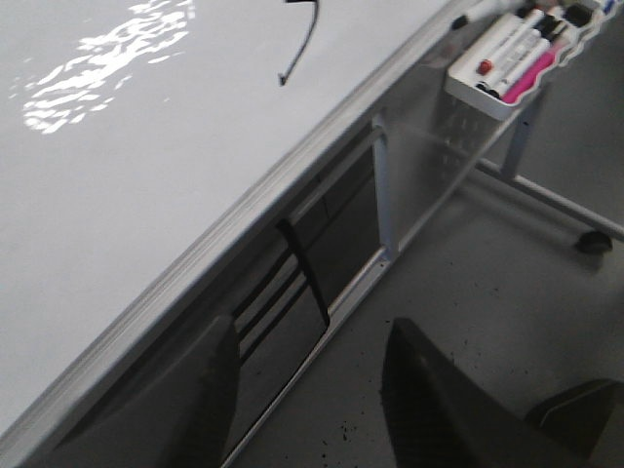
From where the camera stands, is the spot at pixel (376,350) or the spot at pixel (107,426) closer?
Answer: the spot at pixel (107,426)
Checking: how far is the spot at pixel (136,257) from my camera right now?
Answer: about 281 mm
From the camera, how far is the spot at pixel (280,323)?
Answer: about 508 mm
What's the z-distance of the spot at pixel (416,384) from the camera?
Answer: about 88 mm
